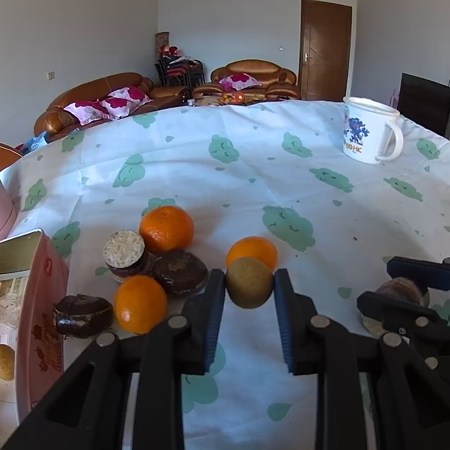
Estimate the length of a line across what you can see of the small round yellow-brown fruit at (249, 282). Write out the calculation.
Actual span: about 2.6 cm
Opposite edges: (249, 257), (249, 308)
Span in pixels = 308 - 257 = 51 px
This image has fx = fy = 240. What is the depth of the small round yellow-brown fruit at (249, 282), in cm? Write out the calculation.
Distance = focal length * actual span / span in pixels = 240 * 2.6 / 51 = 12.2 cm
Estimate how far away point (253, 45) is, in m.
3.33
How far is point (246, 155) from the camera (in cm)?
35.7
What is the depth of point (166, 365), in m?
0.06
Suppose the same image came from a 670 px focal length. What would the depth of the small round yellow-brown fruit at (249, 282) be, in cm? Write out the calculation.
Distance = focal length * actual span / span in pixels = 670 * 2.6 / 51 = 34.2 cm
